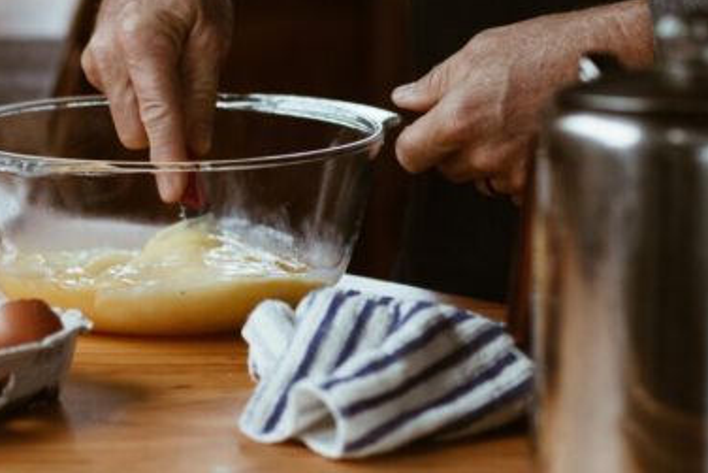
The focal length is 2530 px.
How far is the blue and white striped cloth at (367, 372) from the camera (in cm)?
112.3
